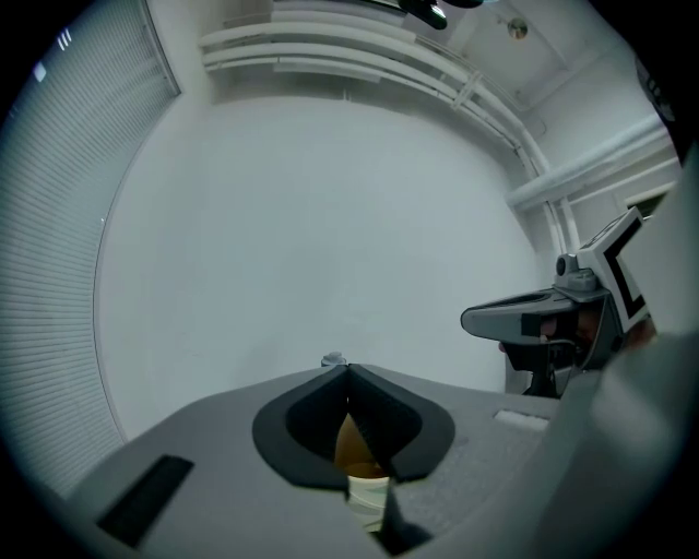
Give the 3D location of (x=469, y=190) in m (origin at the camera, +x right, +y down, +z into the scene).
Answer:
(0.950, -0.712, 1.039)

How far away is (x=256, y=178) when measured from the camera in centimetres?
66.3

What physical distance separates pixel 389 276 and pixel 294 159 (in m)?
0.782

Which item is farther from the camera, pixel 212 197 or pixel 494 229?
pixel 494 229

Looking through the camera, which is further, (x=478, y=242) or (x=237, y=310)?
(x=478, y=242)

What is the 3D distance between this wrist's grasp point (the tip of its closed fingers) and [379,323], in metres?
0.671

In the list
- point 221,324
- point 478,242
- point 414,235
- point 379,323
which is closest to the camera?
point 221,324

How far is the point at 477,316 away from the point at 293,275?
2.136 ft

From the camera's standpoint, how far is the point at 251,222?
64.3 cm

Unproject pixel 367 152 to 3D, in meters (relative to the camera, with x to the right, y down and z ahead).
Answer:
(0.113, -0.778, 0.849)

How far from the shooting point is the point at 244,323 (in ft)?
1.936

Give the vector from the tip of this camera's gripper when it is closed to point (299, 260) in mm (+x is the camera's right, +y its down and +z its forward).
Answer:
(-218, -139, 578)

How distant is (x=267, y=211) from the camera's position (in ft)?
2.193

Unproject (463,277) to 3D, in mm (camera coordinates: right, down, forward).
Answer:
(715, -15, 907)

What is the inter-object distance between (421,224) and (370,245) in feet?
1.163

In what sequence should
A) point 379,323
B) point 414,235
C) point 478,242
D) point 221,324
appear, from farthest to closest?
point 478,242
point 414,235
point 379,323
point 221,324

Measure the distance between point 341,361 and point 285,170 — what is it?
87.5 centimetres

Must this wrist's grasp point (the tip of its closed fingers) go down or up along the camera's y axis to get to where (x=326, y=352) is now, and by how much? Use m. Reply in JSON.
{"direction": "down", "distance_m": 0.257}

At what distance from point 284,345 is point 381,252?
0.610 metres

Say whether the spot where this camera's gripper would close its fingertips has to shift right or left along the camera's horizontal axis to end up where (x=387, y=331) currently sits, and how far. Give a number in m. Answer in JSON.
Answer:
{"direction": "right", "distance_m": 0.174}

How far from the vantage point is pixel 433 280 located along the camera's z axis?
2.783 ft

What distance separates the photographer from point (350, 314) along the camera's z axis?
72.1 centimetres

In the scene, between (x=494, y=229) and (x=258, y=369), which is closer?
(x=258, y=369)

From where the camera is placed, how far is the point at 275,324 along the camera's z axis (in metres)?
0.628

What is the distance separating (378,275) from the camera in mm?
776

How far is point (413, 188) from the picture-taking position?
2.944ft

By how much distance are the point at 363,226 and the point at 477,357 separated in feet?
3.651
